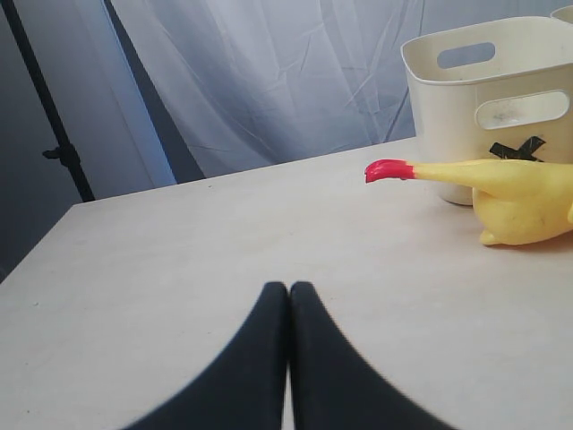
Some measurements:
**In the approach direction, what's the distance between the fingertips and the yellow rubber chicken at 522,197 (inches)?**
Still 10.0 in.

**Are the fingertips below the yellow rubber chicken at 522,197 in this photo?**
Yes.

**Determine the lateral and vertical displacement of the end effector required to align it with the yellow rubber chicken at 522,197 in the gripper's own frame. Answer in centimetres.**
Move the gripper 20.1 cm right and 6.4 cm down.

